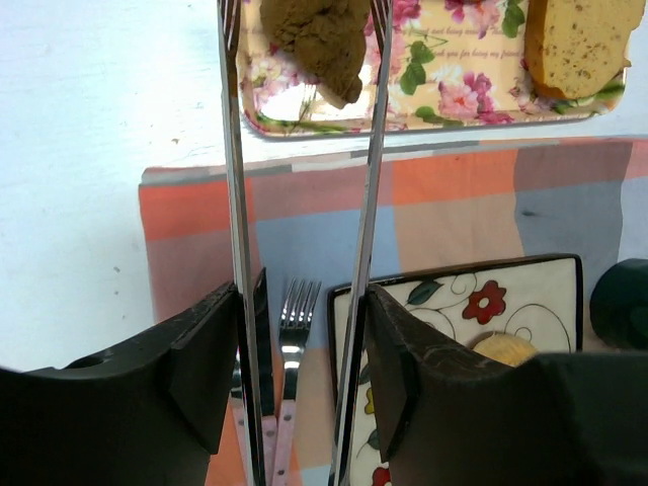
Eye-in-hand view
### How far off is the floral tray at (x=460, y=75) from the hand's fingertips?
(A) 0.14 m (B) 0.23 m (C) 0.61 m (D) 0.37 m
B

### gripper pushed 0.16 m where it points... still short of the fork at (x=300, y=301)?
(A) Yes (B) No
B

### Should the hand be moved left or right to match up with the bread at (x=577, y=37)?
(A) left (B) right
B

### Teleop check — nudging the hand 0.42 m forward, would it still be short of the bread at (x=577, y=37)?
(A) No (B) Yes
A

